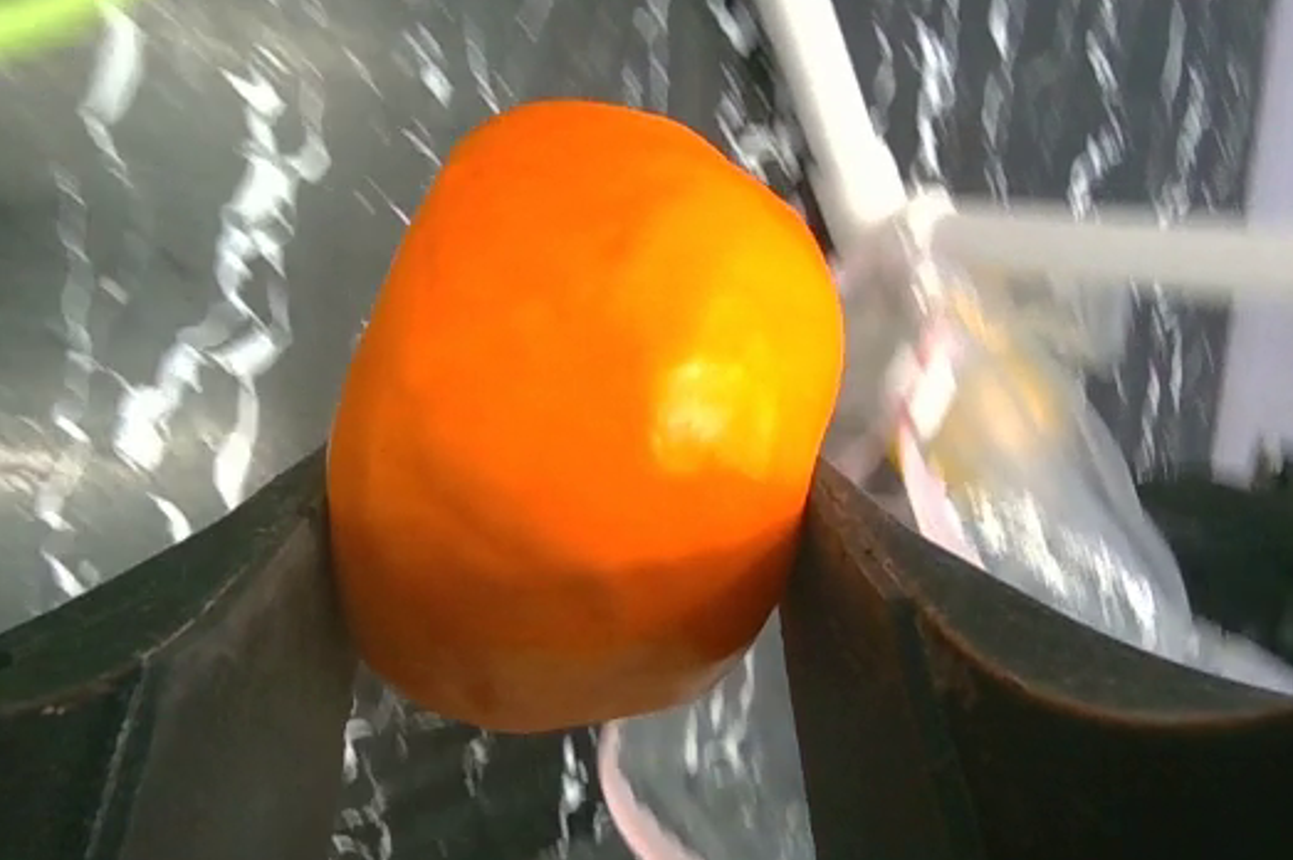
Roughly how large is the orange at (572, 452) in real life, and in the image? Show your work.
Actual size ~ 7.4 cm
Edges: (498, 730), (663, 119)
Apparent size = sqrt((663 - 498)**2 + (730 - 119)**2) = 633 px
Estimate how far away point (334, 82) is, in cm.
30.4
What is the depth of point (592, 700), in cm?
12.0
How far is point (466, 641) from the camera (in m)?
0.113
